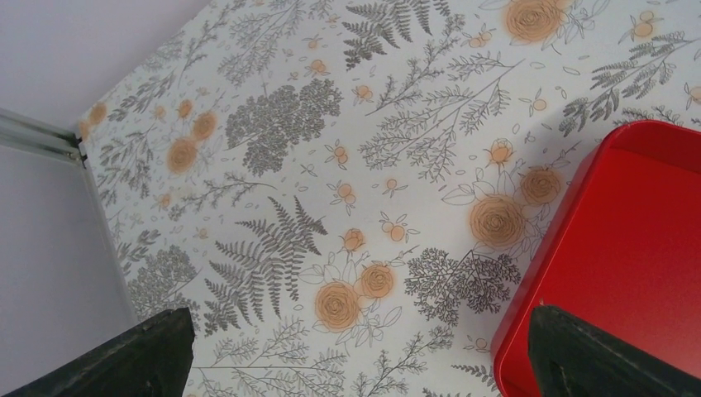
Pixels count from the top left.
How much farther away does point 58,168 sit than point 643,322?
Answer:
22.6 cm
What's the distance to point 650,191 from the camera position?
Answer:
24.3 cm
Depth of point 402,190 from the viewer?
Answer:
30.2 cm
